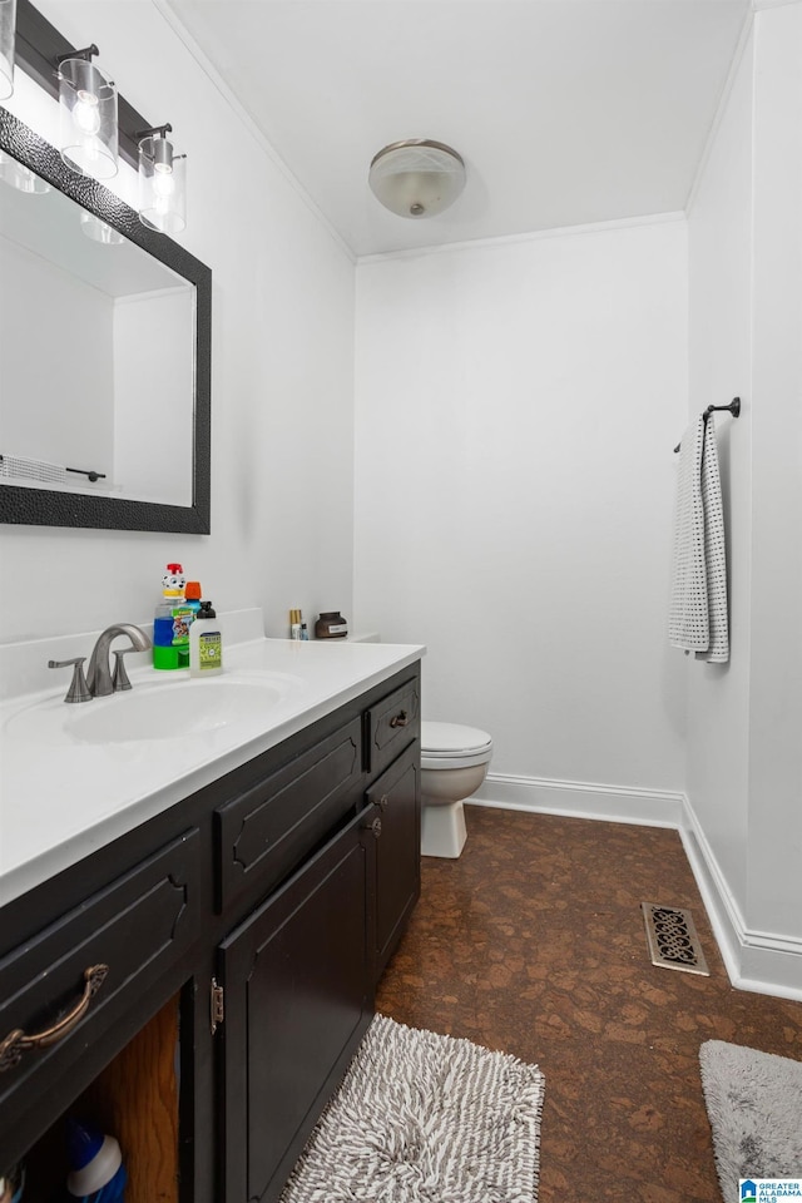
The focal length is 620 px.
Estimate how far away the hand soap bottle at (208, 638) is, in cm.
139.3
